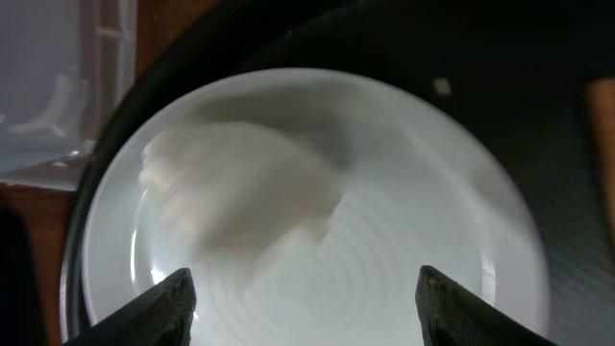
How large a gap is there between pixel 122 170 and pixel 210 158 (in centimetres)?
3.5

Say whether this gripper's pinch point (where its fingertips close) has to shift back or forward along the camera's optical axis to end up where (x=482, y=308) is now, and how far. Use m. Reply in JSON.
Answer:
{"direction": "back", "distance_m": 0.028}

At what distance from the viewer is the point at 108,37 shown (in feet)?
0.447

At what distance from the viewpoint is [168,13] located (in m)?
0.132

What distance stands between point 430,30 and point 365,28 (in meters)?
0.025

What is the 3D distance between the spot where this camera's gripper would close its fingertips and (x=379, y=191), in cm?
5.5

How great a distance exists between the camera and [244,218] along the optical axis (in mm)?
143

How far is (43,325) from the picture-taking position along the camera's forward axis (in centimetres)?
16.9

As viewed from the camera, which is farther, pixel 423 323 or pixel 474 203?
pixel 474 203

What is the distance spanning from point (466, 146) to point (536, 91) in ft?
0.128

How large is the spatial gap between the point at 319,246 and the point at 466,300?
78 millimetres

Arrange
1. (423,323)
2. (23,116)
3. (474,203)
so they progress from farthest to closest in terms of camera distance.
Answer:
(23,116), (474,203), (423,323)

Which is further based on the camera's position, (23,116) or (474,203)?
(23,116)

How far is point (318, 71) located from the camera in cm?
11.1

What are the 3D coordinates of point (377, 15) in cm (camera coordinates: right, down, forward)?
(2.7, -6.2, 12.1)

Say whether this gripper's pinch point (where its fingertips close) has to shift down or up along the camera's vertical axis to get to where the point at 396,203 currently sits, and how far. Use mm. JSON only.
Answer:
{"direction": "up", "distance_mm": 21}

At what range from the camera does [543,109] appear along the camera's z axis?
0.121 meters

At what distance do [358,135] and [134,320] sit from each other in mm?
96

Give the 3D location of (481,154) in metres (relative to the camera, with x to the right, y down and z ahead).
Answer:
(0.062, -0.007, 0.111)

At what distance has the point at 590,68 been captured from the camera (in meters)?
0.116

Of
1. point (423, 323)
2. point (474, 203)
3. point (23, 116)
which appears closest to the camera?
point (423, 323)

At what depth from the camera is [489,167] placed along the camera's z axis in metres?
0.113

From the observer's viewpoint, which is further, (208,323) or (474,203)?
(208,323)

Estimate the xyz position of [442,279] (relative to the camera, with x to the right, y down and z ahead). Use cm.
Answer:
(3.5, 2.8, 8.2)

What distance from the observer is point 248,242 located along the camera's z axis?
146 mm

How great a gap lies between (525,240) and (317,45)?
11.0cm

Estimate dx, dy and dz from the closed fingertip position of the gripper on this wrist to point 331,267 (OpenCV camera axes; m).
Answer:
(0.011, 0.009, 0.048)
